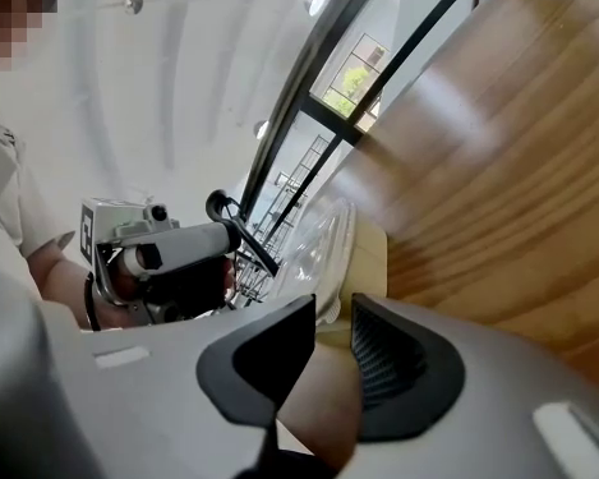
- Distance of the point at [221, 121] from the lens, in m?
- around 4.9m
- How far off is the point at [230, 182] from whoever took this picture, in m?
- around 6.8m
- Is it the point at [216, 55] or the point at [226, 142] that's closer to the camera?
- the point at [216, 55]
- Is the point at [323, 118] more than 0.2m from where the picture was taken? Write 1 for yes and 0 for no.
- 1
